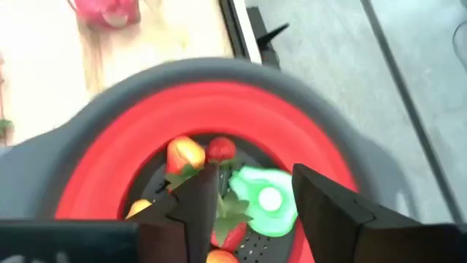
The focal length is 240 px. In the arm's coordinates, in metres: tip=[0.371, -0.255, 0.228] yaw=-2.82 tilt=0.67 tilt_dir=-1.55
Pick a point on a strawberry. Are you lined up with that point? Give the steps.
Strawberry: at (220, 149)
Going straight down, the gripper lands at: (222, 183)
Offset right in the picture ~ -0.003 m
Offset up in the picture ~ 0.027 m
Picture right, in the arm's axes = (cos(yaw), sin(yaw)) = (cos(-2.82), sin(-2.82)) = (-0.949, -0.316)
Picture up, in the arm's axes = (-sin(yaw), cos(yaw)) = (0.316, -0.949)
Move = offset right * picture right + offset up * picture up = -0.003 * (-0.949, -0.316) + 0.027 * (0.316, -0.949) = (0.011, -0.025) m
Target = tip + move = (0.371, -0.255) + (0.011, -0.025) = (0.382, -0.280) m
Distance to move = sqrt(0.011**2 + (-0.025)**2) = 0.027 m
Lined up (within 0.02 m)? 0.027 >= 0.02, so no
